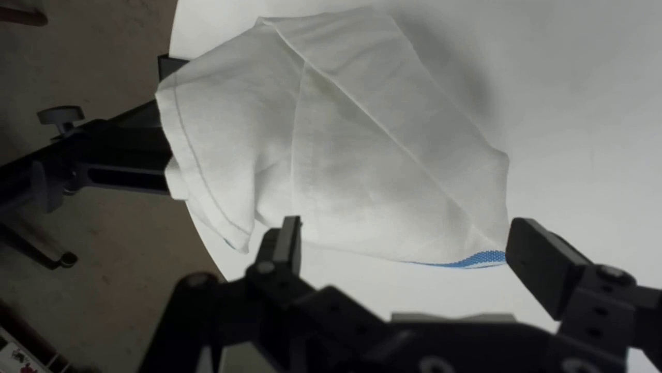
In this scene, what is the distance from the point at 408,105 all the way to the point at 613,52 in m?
0.310

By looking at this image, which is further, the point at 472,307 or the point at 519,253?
the point at 472,307

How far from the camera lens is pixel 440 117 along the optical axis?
198 mm

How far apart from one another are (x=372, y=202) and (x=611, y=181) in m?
0.378

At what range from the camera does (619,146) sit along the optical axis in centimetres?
41.7

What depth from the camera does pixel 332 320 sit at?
3.42 inches

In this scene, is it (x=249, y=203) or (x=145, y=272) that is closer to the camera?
(x=249, y=203)

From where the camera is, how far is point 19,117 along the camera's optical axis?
4.720 feet

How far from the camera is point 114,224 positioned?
1.582m

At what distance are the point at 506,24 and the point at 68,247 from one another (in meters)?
1.937

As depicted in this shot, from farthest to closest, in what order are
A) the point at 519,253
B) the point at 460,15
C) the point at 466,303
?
the point at 466,303
the point at 460,15
the point at 519,253

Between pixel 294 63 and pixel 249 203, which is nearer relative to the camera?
pixel 249 203

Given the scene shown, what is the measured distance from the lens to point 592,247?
0.476m

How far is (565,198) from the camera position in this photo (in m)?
0.456

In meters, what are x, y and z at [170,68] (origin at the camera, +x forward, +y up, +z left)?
(0.453, 0.142, 0.194)

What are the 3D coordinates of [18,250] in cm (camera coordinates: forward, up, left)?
(160.0, -26.5, 132.1)

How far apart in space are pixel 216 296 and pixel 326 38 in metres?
0.190

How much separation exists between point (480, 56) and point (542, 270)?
0.329 metres

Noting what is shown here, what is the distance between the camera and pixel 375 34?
0.247 meters

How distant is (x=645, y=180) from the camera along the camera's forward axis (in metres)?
0.427

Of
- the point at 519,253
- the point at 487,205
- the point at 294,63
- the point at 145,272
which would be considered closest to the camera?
the point at 519,253

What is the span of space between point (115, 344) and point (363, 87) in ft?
7.458

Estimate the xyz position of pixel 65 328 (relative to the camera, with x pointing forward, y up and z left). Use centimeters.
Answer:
(197.1, -72.6, 138.6)
